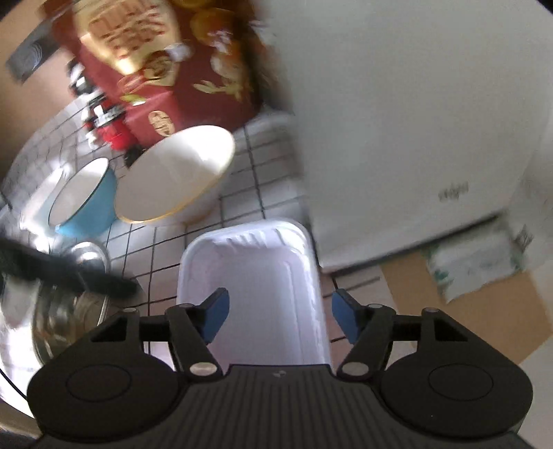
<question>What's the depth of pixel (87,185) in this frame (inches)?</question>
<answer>Approx. 13.5 inches.</answer>
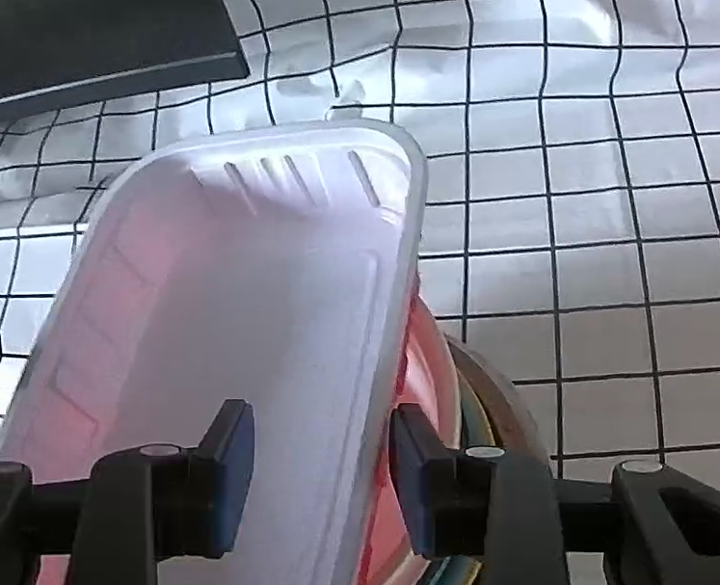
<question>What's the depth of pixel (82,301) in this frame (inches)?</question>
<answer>Approx. 7.7 inches.</answer>
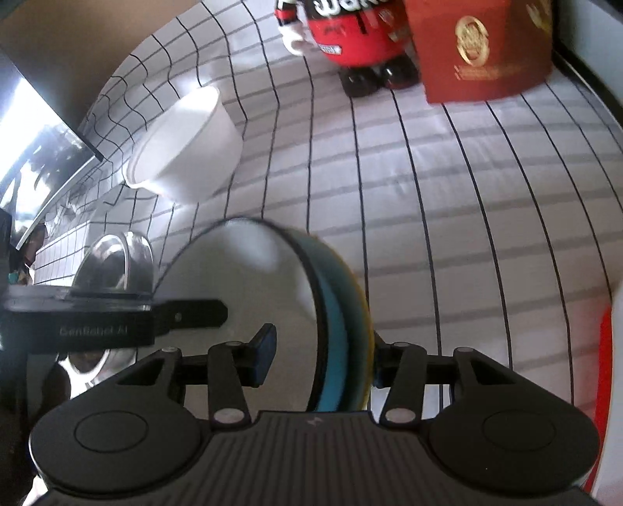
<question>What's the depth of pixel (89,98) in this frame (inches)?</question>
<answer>Approx. 13.4 inches.</answer>
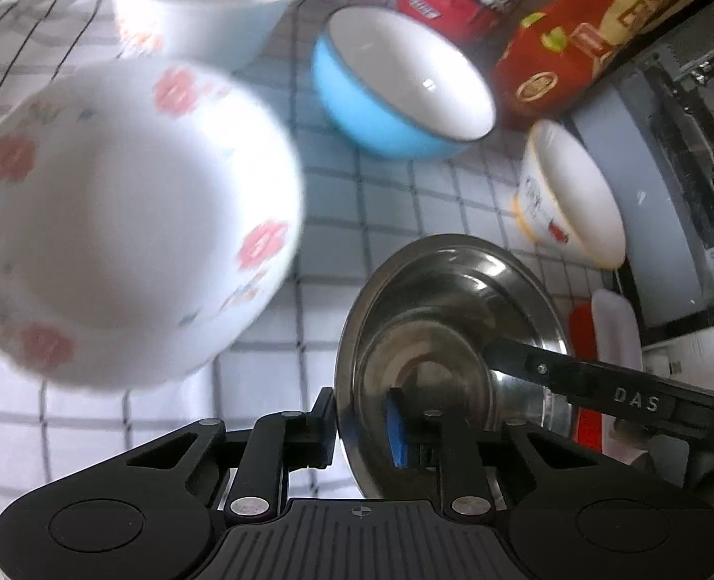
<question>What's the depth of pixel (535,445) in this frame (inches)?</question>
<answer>Approx. 3.1 inches.</answer>
